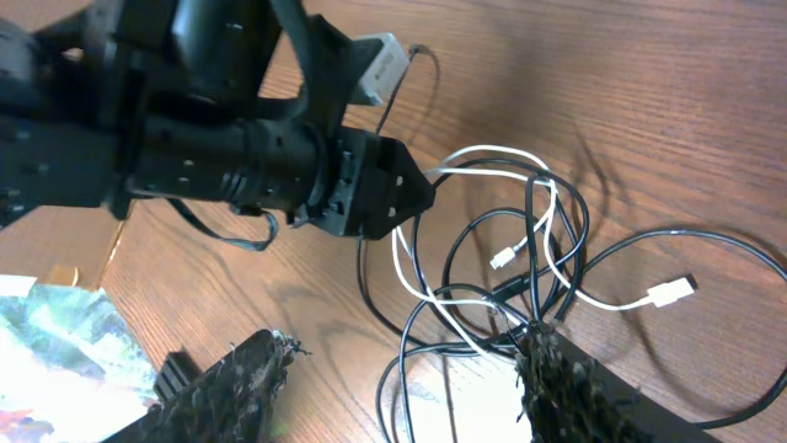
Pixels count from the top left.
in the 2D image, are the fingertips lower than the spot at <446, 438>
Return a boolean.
False
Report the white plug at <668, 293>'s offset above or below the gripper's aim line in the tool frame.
Down by 3.8 inches
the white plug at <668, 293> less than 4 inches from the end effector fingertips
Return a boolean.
False
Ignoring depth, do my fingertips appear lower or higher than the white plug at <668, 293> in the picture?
Lower
